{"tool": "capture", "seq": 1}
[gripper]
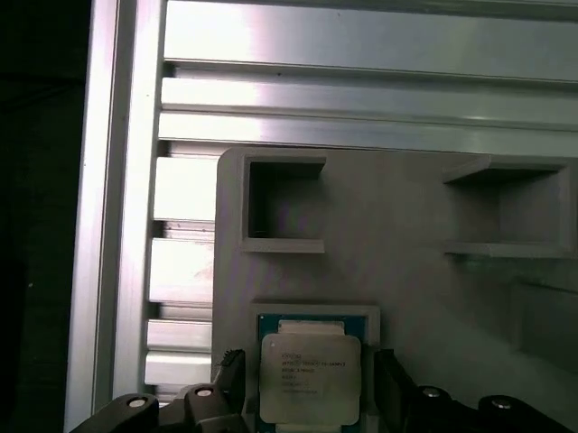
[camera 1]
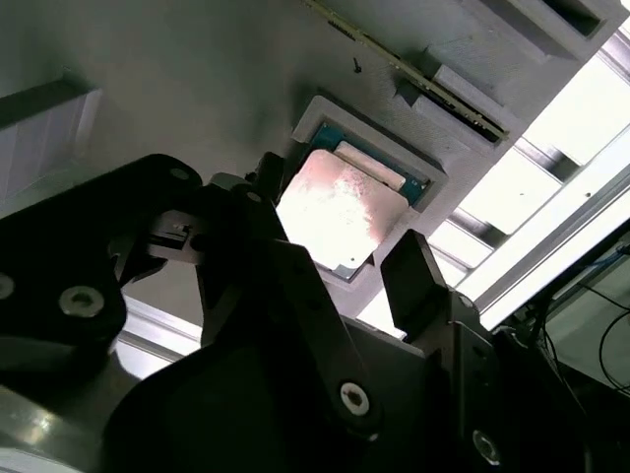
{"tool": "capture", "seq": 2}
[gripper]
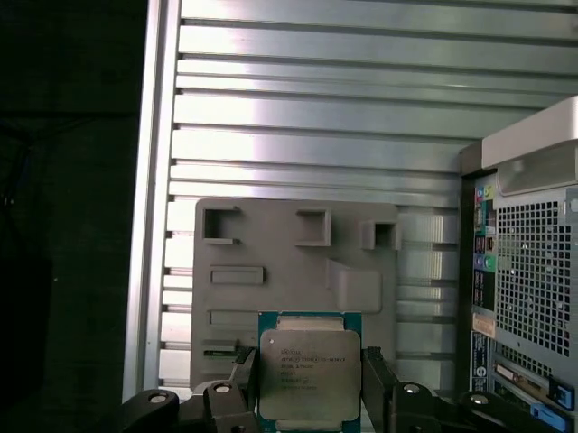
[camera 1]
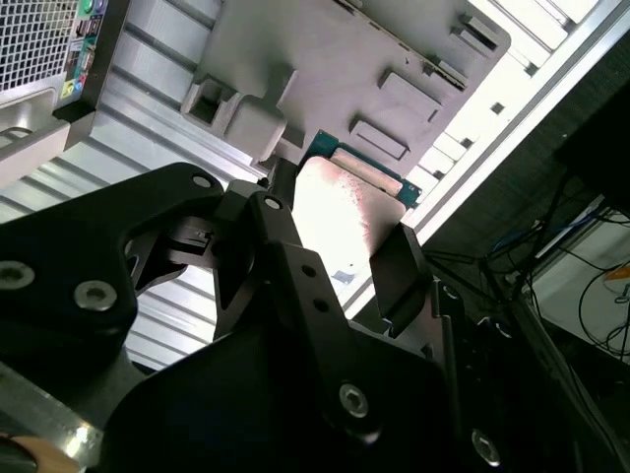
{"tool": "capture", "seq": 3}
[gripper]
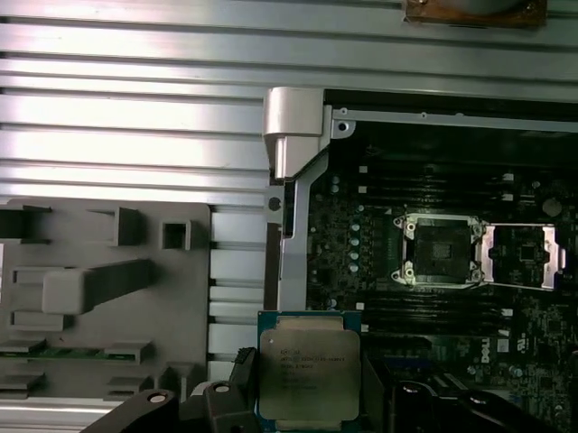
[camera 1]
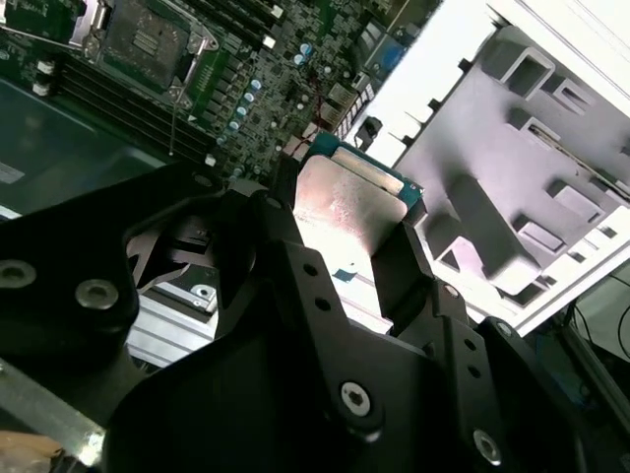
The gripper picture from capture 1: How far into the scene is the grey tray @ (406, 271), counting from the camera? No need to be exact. About 169 millimetres
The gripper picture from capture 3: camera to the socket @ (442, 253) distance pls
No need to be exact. About 366 millimetres
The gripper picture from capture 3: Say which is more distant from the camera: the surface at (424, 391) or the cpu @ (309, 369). The cpu @ (309, 369)
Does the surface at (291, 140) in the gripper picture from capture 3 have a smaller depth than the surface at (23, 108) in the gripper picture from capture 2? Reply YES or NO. YES
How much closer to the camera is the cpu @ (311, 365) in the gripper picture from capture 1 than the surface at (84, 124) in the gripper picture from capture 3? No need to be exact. 238 millimetres
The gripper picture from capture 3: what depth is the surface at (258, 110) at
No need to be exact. About 391 millimetres
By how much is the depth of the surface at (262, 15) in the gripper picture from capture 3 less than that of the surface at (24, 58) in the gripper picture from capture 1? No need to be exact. 616 millimetres
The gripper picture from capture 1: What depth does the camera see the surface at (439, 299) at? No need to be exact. About 168 millimetres
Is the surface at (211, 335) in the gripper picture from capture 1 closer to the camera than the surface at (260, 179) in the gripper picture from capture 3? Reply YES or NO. YES
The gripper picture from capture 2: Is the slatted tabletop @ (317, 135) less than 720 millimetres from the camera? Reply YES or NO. YES
